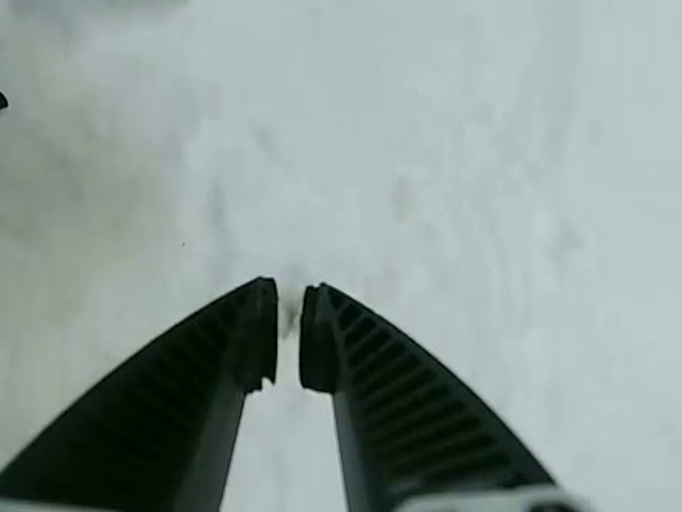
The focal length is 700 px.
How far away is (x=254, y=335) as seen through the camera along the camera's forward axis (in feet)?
0.406

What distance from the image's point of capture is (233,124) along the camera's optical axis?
0.210 m

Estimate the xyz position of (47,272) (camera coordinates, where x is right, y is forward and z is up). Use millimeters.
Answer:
(-87, 206, -5)

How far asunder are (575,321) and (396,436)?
0.140 m

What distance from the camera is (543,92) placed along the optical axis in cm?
21.8

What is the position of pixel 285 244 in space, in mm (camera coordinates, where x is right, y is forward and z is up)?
(-17, 212, 3)

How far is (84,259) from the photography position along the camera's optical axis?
0.678 feet

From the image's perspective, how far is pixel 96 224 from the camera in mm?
207

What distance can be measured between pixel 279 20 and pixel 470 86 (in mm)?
62

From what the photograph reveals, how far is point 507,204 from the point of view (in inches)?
8.58

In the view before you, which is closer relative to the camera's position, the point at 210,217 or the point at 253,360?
the point at 253,360

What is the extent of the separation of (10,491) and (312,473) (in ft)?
0.463

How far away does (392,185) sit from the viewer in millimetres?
215

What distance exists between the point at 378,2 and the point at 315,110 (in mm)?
39

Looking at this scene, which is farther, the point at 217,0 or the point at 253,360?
the point at 217,0

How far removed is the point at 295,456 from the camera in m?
0.213

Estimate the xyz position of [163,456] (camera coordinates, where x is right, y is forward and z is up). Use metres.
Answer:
(-0.022, 0.089, -0.025)

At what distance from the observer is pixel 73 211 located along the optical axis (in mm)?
206

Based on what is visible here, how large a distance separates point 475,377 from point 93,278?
118 mm

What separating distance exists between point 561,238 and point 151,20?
0.465 ft
